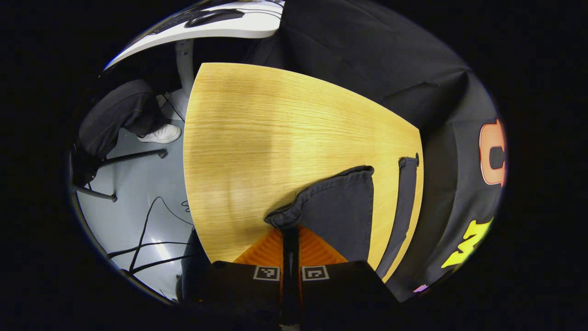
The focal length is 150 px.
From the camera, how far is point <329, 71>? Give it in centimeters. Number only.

53.6

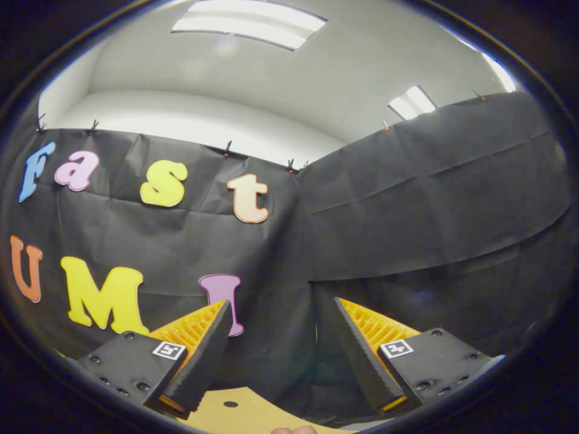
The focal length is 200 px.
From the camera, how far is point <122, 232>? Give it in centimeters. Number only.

65.2

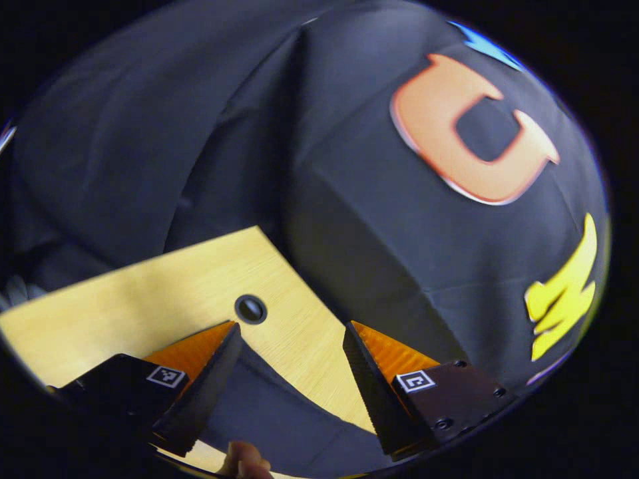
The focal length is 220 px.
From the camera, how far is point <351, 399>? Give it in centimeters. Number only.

28.4

